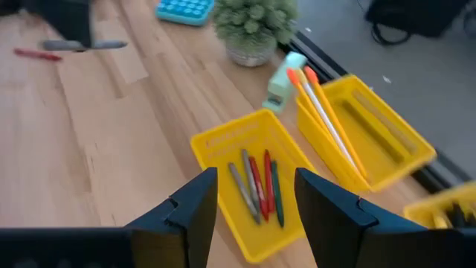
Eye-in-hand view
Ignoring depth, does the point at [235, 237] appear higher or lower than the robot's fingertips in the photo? In the photo, the point at [235, 237] appears lower than the robot's fingertips.
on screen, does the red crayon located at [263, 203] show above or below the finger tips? In the image, the red crayon located at [263, 203] is below the finger tips.
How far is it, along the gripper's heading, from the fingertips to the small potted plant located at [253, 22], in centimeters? Looks like 28.9 centimeters.
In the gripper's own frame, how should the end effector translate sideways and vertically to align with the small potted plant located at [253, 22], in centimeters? It's 1.3 centimeters right and 8.6 centimeters up.
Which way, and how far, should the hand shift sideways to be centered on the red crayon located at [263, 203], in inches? I'd say 0.8 inches right.
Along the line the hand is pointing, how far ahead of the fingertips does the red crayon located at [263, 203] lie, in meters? 0.154 meters forward.
